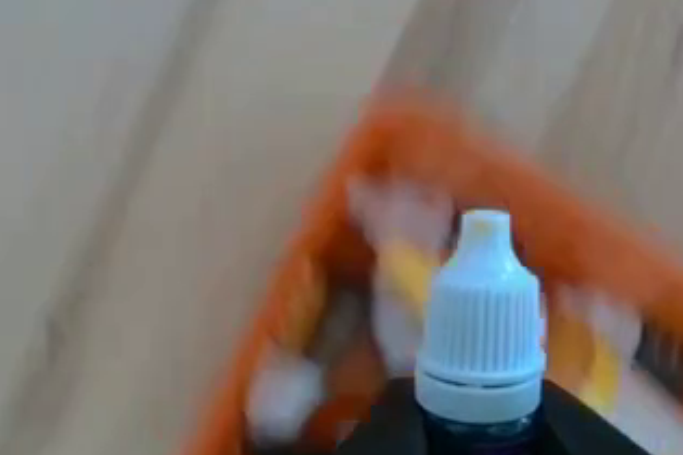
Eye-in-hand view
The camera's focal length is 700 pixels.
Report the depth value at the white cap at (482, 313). about 0.085 m
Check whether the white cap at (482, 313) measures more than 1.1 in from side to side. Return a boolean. false
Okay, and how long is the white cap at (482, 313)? about 0.026 m
